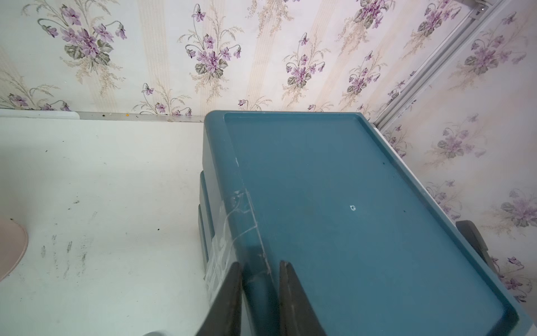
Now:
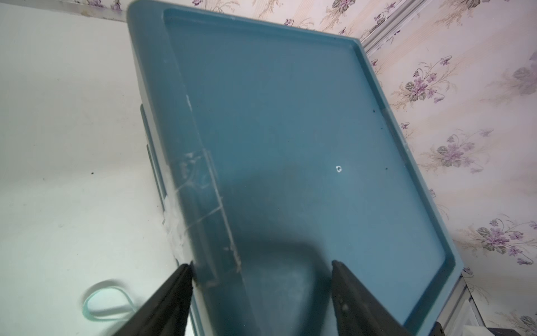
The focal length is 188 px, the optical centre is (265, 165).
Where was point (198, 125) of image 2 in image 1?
[246, 175]
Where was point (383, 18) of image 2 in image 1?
[396, 92]
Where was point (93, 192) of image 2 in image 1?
[157, 245]
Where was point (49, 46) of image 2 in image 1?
[147, 142]
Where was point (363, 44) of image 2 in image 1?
[383, 114]
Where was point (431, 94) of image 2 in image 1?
[469, 150]
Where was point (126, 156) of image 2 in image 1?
[184, 215]
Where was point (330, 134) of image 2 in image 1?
[345, 181]
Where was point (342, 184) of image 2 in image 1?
[361, 220]
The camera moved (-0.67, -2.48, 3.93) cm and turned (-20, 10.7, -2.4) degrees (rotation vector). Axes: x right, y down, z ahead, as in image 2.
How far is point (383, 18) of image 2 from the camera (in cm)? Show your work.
Same point in image 1: (396, 92)
Lens distortion: small, but non-square pixels can throw off triangulation
Estimated depth ~ 59.5 cm
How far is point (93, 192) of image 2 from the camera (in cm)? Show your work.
Same point in image 1: (157, 245)
Lens distortion: small, but non-square pixels can throw off triangulation
Estimated depth ~ 23.7 cm
